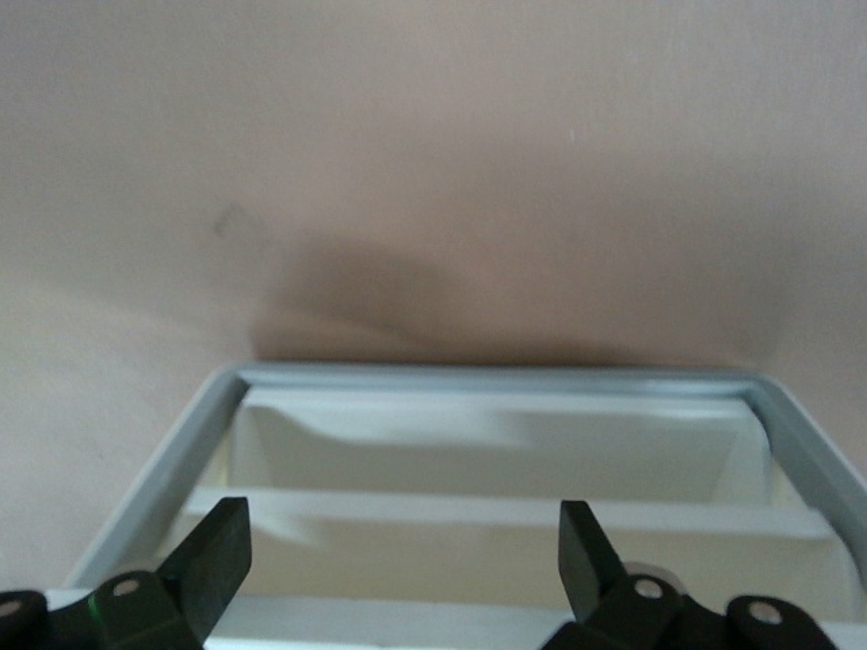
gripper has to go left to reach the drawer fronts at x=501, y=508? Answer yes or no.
no
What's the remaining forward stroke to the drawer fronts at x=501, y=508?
Looking down the gripper's axis, the fingertips are behind the drawer fronts at x=501, y=508 by 4.0 centimetres.
